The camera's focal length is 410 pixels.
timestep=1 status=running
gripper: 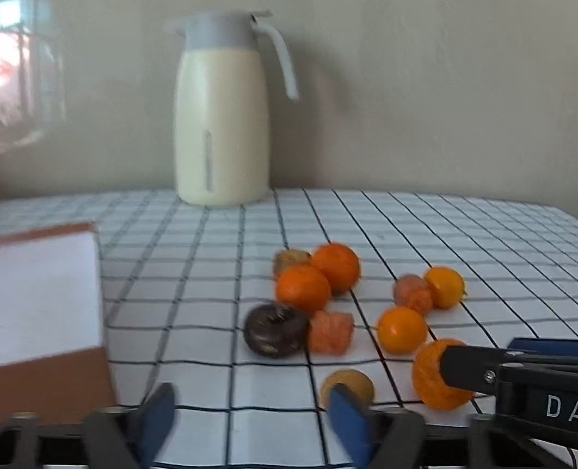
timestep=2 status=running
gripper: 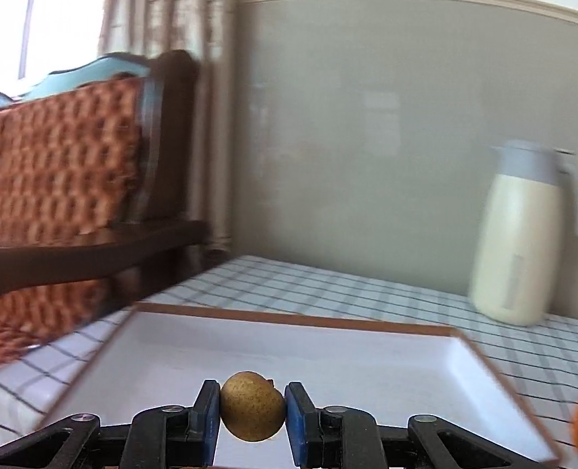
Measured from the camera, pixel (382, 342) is 38 centimeters away.
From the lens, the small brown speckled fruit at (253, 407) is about 12 centimeters away.
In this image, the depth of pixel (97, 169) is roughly 68 centimeters.
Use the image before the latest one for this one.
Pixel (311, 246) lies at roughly 43 centimeters from the camera.
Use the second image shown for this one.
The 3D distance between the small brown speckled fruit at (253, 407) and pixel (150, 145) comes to 64 centimeters.
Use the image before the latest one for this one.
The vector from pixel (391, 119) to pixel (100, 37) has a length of 50 centimeters.
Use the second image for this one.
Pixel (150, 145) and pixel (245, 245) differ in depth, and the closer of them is pixel (150, 145).
